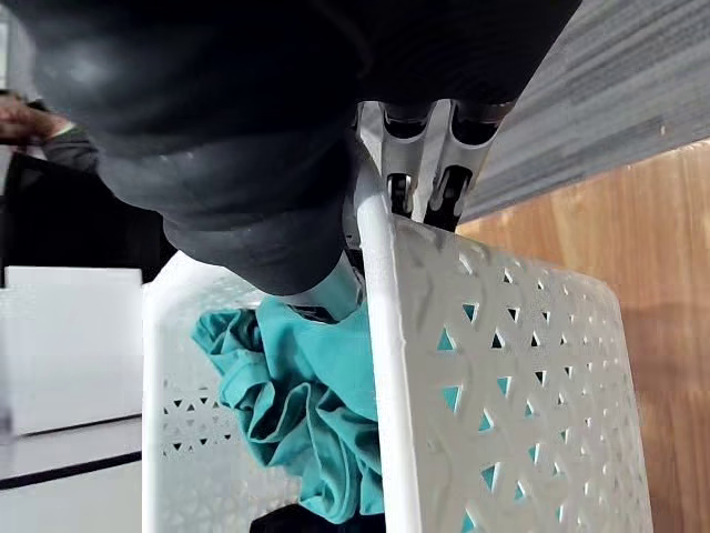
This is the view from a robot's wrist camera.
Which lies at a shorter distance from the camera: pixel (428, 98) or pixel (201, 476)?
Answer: pixel (428, 98)
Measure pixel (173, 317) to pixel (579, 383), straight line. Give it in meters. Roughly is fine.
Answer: 0.24
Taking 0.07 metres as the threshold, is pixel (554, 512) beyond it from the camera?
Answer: yes
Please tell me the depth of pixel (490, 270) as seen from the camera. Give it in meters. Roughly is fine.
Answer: 0.10
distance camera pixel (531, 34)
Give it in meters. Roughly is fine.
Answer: 0.07
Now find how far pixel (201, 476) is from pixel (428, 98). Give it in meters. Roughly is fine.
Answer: 0.28
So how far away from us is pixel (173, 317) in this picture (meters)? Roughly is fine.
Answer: 0.24
